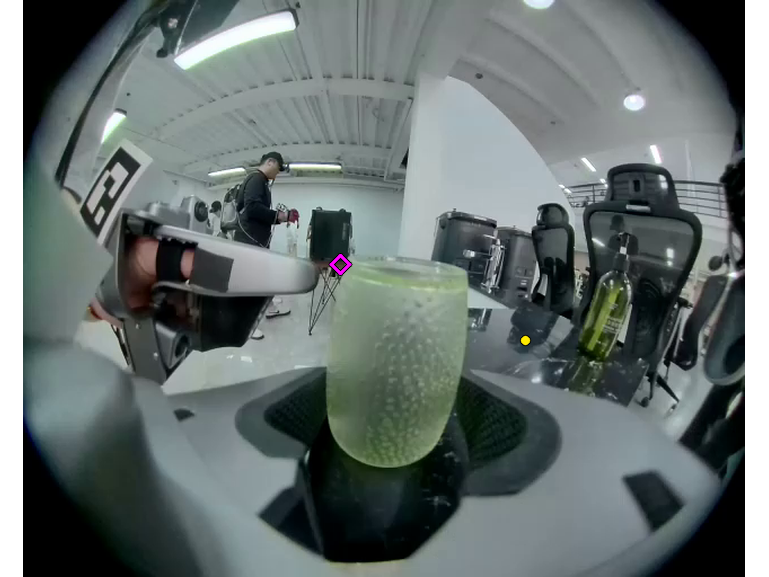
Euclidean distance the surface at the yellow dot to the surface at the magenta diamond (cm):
152.0
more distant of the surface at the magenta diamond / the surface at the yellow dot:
surface at the magenta diamond
